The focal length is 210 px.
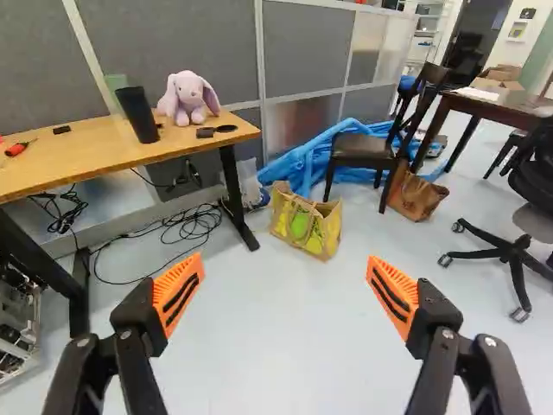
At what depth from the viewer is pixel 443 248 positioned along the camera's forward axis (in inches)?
51.40

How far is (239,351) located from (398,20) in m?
2.761

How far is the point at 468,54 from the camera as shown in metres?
5.098

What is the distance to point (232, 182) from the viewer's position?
1142 mm

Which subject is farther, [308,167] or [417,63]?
[417,63]

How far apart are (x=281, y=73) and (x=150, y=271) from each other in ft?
4.952

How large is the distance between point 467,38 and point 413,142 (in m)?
5.978

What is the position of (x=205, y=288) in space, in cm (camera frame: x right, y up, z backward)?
(-40.8, -37.7, -109.0)

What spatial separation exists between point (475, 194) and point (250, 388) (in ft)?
7.185

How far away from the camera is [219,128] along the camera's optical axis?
2.833 ft

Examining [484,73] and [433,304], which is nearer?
[433,304]

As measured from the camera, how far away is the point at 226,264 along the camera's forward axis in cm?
120.0

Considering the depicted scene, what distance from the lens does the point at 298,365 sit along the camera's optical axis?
2.744 feet

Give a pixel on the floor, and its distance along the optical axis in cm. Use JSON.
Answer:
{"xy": [281, 336], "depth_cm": 91.5}

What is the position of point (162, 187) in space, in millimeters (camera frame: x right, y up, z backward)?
(-794, 190, -1363)

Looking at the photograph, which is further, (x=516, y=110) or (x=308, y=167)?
(x=308, y=167)

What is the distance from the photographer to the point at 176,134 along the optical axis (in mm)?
810

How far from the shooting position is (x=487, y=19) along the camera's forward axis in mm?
4536
